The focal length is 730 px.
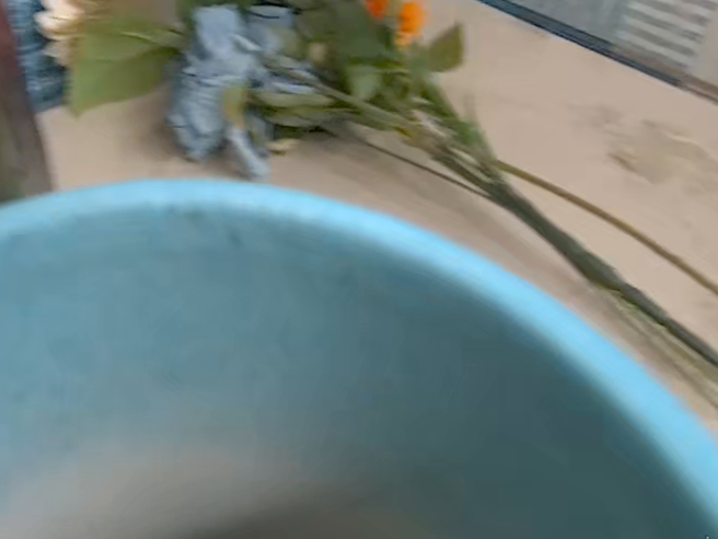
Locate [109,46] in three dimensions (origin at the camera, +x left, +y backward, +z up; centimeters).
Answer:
(17.3, -47.5, 14.4)

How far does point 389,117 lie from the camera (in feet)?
1.430

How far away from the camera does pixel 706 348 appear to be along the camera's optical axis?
1.395 feet

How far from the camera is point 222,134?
0.440 metres

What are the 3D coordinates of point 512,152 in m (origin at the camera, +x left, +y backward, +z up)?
(-0.102, -0.543, 0.079)

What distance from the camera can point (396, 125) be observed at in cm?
45.5

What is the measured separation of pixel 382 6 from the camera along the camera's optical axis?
1.545 ft

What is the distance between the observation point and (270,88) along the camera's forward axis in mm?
438

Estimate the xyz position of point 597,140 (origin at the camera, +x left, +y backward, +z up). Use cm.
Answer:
(-16.6, -57.3, 9.0)

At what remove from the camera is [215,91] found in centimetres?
41.7

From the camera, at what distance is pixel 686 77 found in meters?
0.723

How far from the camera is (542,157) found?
0.543 m
